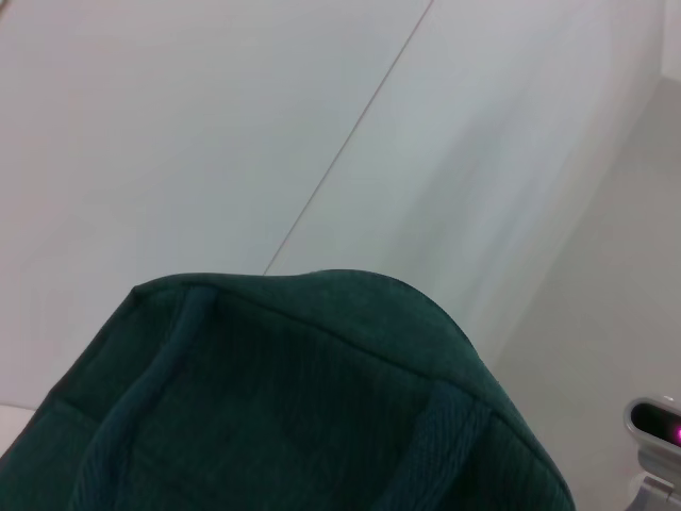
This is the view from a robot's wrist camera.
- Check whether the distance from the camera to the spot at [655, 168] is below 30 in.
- no
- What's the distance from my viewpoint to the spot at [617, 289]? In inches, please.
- 58.5 in
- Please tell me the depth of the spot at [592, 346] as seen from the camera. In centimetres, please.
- 146.6 cm
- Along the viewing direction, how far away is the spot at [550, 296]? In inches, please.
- 60.1 in
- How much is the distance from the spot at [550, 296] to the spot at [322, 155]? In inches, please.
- 39.9 in
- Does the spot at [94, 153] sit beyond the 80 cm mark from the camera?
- no
